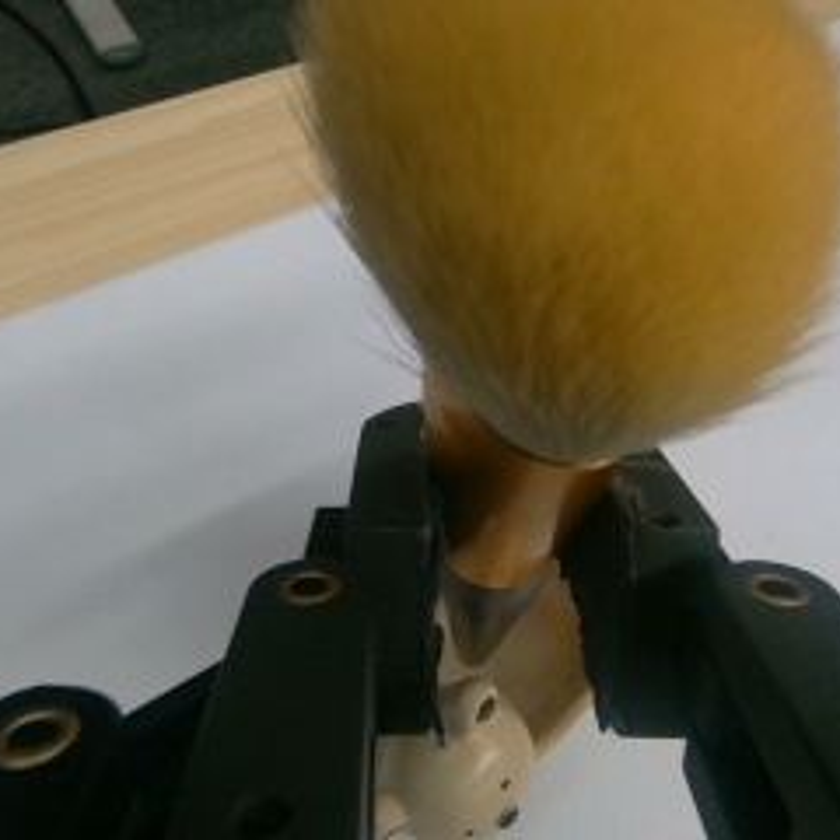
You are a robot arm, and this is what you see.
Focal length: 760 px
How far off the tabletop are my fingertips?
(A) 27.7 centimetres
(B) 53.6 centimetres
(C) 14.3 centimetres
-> C
